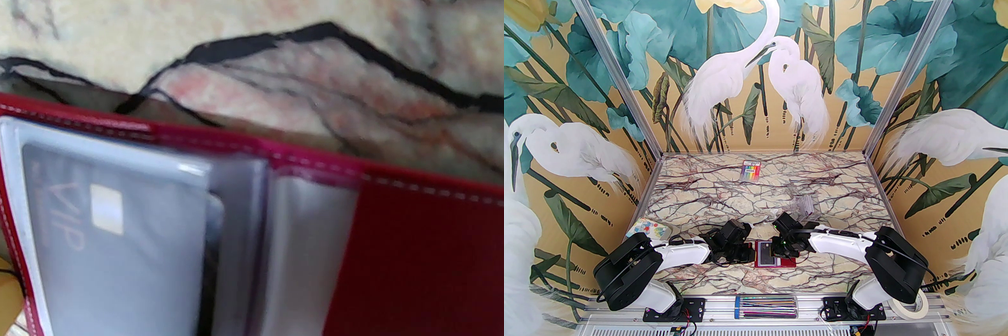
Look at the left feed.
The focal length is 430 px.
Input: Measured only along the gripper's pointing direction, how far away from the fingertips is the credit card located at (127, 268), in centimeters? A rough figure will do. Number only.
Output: 1
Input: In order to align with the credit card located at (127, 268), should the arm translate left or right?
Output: left
